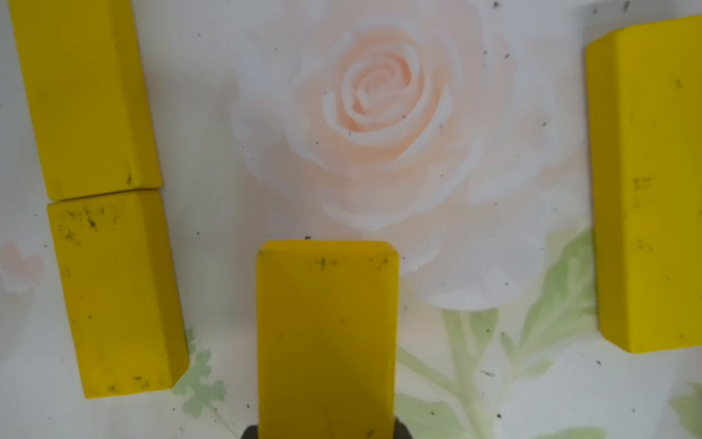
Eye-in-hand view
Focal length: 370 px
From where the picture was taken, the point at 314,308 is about 3.3 inches away.
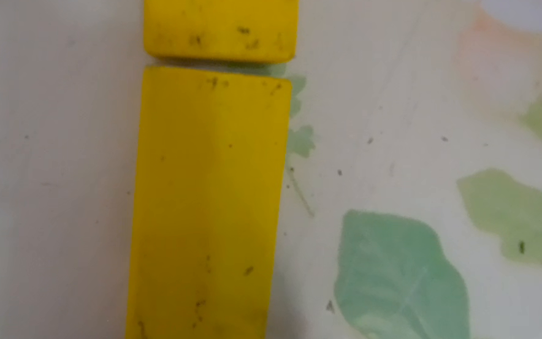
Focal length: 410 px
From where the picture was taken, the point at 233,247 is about 3.4 inches away.
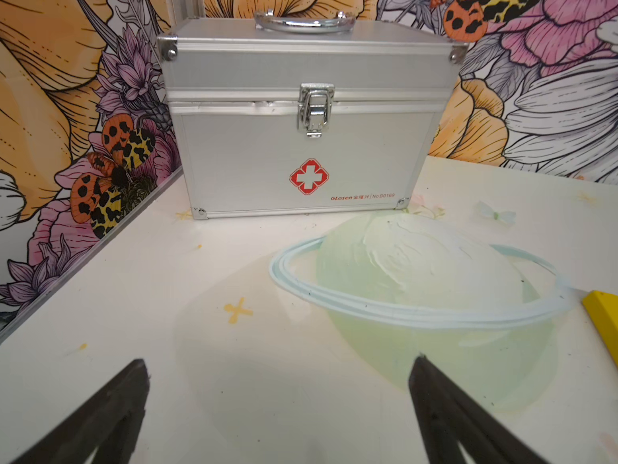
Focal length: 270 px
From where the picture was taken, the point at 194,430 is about 6.1 inches away.
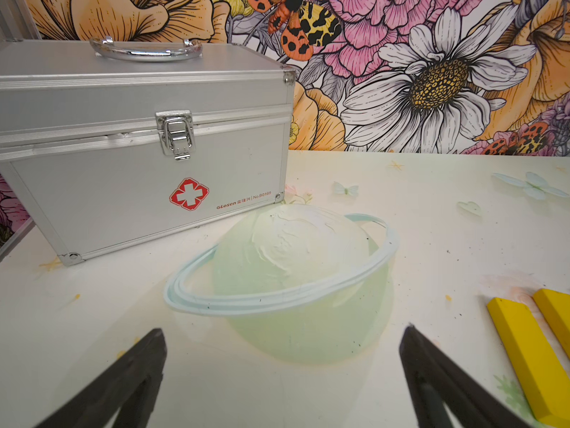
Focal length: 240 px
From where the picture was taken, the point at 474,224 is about 13.4 inches away.
